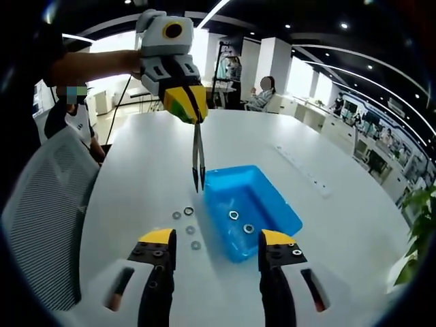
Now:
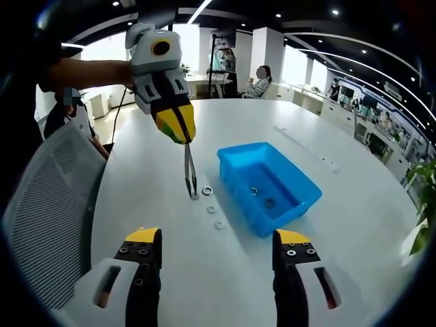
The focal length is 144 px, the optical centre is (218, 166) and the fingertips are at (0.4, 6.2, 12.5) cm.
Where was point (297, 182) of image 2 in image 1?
[280, 211]
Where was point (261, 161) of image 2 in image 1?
[248, 184]
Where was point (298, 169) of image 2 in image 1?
[282, 198]
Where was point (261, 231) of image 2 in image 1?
[236, 257]
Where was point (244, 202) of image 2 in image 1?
[222, 226]
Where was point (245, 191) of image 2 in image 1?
[225, 215]
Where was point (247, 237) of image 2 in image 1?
[222, 261]
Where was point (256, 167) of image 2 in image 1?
[241, 190]
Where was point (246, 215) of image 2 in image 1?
[224, 239]
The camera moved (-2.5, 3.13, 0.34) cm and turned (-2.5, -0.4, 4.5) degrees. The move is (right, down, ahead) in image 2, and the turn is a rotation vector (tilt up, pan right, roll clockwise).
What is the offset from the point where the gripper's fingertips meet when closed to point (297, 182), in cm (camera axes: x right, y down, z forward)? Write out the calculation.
Same point in image 1: (280, 211)
Lens distortion: too large to triangulate
Depth ≈ 23.4 cm
Right of the camera ≈ 14.3 cm
Down from the camera ≈ 3.0 cm
Offset = (right, down, depth) - fingertips = (14.3, 3.0, 23.4) - (0.4, 6.2, 12.5) = (13.9, -3.2, 10.9) cm
Between the fingers? no
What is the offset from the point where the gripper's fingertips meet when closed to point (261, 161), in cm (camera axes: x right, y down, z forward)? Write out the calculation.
Same point in image 1: (248, 184)
Lens distortion: too large to triangulate
Depth ≈ 31.4 cm
Right of the camera ≈ 9.7 cm
Down from the camera ≈ -1.3 cm
Offset = (right, down, depth) - fingertips = (9.7, -1.3, 31.4) - (0.4, 6.2, 12.5) = (9.3, -7.5, 18.9) cm
Between the fingers? no
